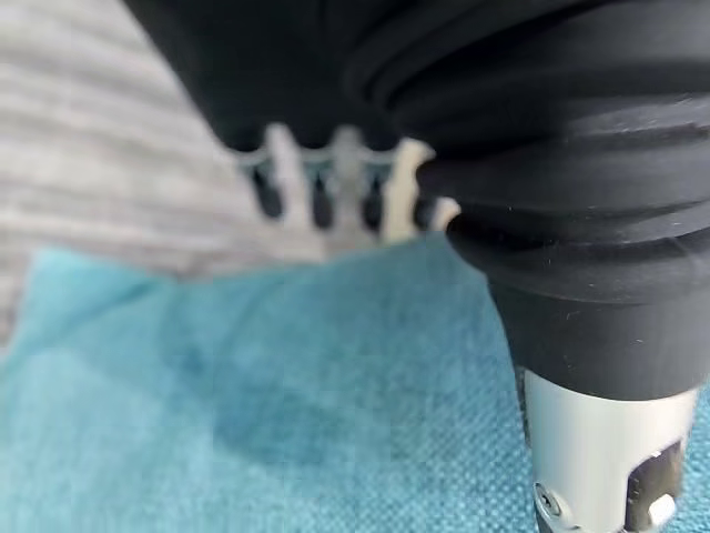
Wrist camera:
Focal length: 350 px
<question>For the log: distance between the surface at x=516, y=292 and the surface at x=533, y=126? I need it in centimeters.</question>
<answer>The distance of the surface at x=516, y=292 from the surface at x=533, y=126 is about 3.4 centimeters.</answer>
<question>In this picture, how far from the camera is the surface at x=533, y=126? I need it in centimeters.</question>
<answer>The estimated depth of the surface at x=533, y=126 from the camera is 5.4 centimeters.</answer>
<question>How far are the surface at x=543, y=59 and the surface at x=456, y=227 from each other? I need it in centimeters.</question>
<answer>The distance from the surface at x=543, y=59 to the surface at x=456, y=227 is 3.5 centimeters.</answer>
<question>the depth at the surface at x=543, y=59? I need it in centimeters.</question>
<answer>From the viewpoint of this photo, the surface at x=543, y=59 is 4.8 centimeters away.</answer>
